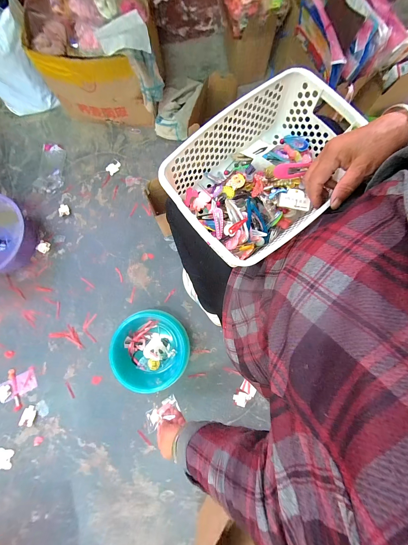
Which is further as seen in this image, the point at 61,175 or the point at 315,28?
the point at 61,175

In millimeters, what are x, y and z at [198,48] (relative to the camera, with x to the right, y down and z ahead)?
(-25, -975, 949)

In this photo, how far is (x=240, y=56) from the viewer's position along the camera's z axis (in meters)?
0.86

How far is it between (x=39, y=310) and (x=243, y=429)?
0.78m

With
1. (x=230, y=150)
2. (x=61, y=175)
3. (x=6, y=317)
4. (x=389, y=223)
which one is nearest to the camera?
(x=389, y=223)

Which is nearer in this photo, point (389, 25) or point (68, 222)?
point (389, 25)

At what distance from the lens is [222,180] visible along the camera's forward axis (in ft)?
1.33

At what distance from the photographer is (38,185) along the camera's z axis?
0.87 m

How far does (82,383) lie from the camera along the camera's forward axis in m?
0.72

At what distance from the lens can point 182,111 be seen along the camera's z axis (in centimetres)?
84.5

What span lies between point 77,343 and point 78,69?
89.0 centimetres

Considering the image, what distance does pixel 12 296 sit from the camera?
2.527 feet

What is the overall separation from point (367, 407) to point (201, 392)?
69.0 centimetres

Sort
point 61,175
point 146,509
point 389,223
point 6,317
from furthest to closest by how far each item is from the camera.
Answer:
point 61,175 → point 6,317 → point 146,509 → point 389,223

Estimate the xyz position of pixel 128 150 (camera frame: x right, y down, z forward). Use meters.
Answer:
(-0.312, -0.501, 0.893)

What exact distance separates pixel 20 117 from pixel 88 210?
578 mm

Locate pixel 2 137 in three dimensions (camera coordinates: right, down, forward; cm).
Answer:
(-86.2, -57.6, 92.6)

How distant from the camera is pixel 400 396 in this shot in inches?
4.69

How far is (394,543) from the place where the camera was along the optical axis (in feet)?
0.30

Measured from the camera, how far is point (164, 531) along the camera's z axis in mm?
658

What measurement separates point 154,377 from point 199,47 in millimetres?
1341

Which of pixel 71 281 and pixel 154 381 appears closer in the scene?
pixel 154 381

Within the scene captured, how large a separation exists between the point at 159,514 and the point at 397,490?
0.89 meters
